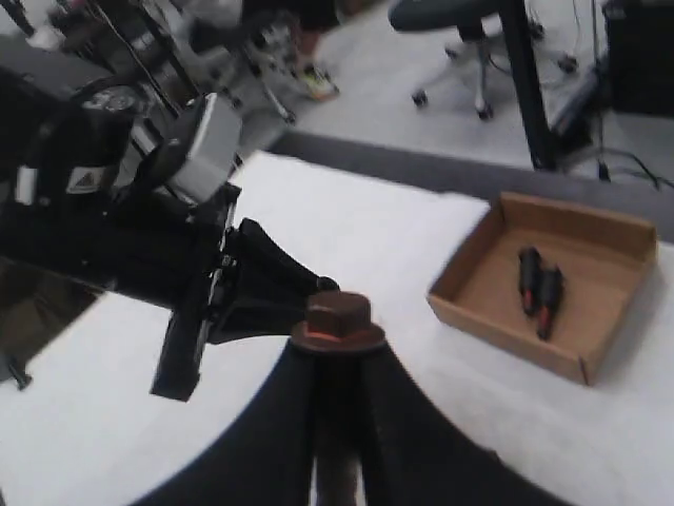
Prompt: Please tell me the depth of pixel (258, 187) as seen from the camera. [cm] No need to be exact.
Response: Depth: 87 cm.

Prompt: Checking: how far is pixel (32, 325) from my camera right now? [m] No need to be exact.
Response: Roughly 1.93 m from the viewpoint.

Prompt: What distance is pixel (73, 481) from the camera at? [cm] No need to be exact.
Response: Close to 58 cm.

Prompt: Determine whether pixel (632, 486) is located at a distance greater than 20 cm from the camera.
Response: Yes.

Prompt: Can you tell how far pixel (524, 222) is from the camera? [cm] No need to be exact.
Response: Looks like 57 cm.

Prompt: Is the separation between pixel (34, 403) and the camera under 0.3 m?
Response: No.

